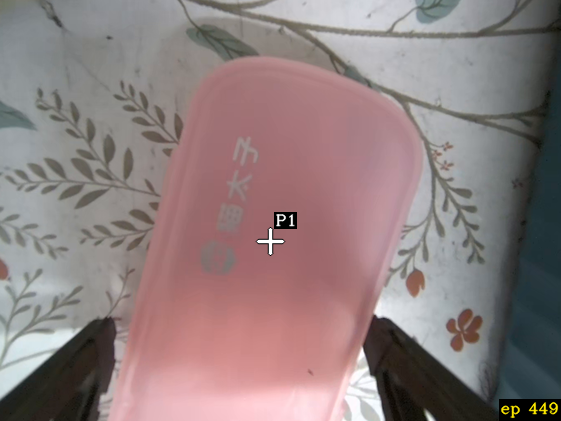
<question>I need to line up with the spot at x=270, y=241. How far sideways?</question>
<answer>Right by 0.3 inches</answer>
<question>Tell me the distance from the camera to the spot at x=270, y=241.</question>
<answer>3.4 inches</answer>
